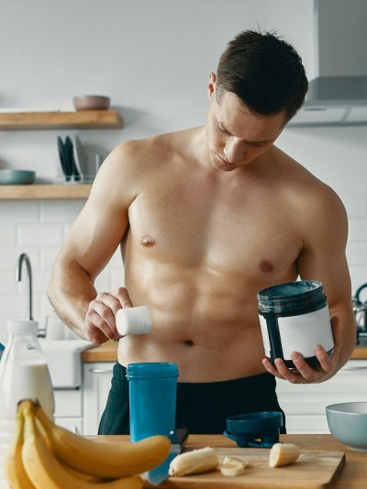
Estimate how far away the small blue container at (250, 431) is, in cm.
151.6
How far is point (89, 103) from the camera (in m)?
3.80
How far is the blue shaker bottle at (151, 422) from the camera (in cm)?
134.2
